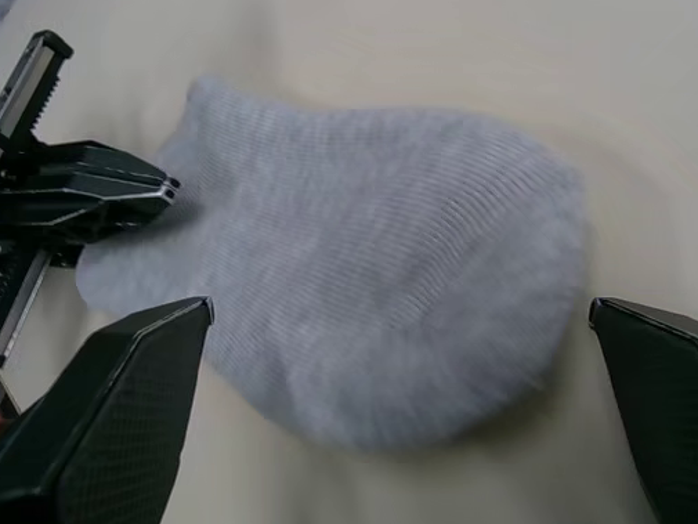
The front-to-back separation from the spot at (405, 311) back to the spot at (225, 279) is five centimetres.
Measured from the camera, the spot at (543, 480) is nine centimetres away.
The spot at (159, 129) sits deeper in the scene than the spot at (389, 311), by fourteen centimetres.
In this photo, of the spot at (219, 242) and the spot at (383, 324), the more distant one is the spot at (219, 242).
